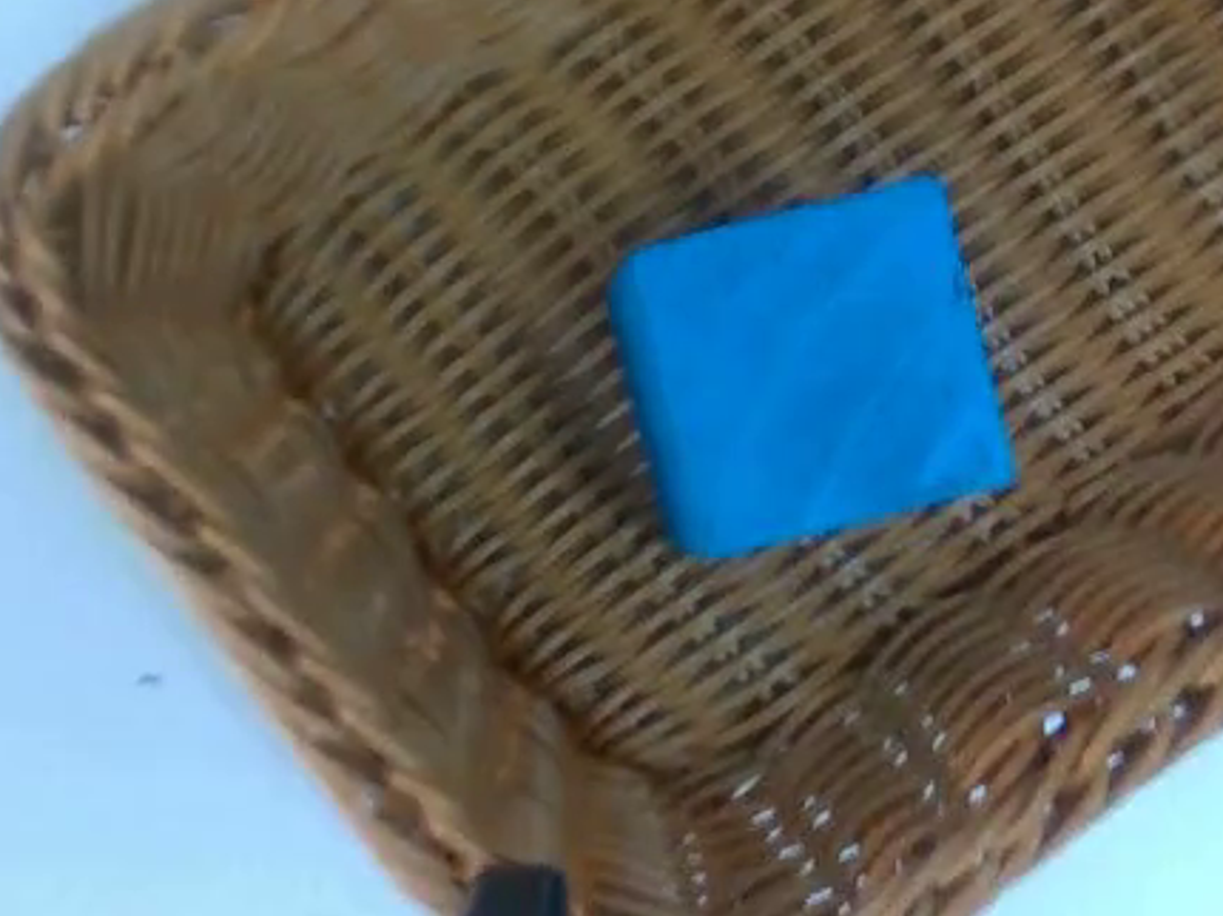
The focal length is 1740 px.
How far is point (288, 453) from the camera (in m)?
0.311
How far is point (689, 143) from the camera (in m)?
0.322
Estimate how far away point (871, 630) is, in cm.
32.5
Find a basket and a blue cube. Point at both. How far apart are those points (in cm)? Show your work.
Basket: at (280, 536), depth: about 28.9 cm
Blue cube: at (812, 368), depth: about 27.0 cm
Gap in the image plane: about 8.9 cm
Depth gap = 28.9 - 27.0 = 1.9 cm
Distance = sqrt(gap in the image plane^2 + depth gap^2) = sqrt(8.9^2 + 1.9^2) = 9.1 cm
